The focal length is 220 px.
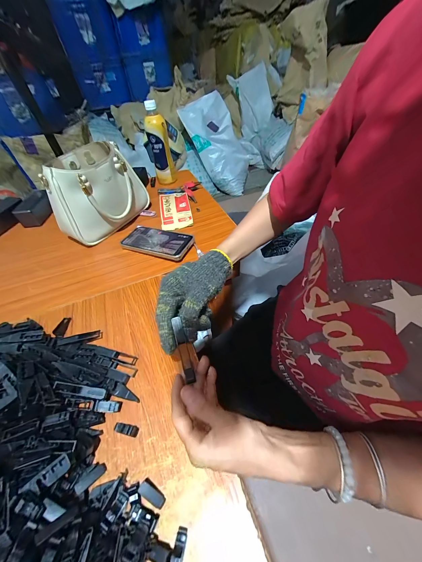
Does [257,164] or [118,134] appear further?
[257,164]

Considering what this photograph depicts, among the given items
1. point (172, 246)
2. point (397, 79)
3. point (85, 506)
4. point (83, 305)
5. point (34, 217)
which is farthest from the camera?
point (34, 217)

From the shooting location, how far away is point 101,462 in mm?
255

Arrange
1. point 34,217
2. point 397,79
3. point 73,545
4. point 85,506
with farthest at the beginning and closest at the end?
point 34,217
point 85,506
point 73,545
point 397,79

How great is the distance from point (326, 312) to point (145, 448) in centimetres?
26.1

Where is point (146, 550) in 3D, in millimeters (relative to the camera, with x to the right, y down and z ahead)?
(-59, 245, 198)

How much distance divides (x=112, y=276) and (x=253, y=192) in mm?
1608

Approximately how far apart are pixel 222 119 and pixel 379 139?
67.24 inches

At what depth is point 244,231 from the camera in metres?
0.335

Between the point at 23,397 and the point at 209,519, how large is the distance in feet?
0.829

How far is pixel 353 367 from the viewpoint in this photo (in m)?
0.207

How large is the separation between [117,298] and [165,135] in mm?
519

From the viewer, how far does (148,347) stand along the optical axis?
346 mm

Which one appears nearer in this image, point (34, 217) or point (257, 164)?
point (34, 217)

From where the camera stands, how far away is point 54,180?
1.410ft

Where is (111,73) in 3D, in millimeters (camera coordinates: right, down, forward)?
(-796, -1667, 1748)

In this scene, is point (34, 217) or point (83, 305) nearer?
point (83, 305)

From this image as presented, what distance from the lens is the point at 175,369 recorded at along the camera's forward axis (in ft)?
1.050

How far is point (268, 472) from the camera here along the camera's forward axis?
0.200 meters

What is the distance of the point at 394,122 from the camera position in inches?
6.15

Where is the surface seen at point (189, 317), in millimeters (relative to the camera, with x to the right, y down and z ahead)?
(-27, 47, 276)

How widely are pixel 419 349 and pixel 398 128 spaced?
0.158m

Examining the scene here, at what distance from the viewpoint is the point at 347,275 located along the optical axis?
0.187 meters
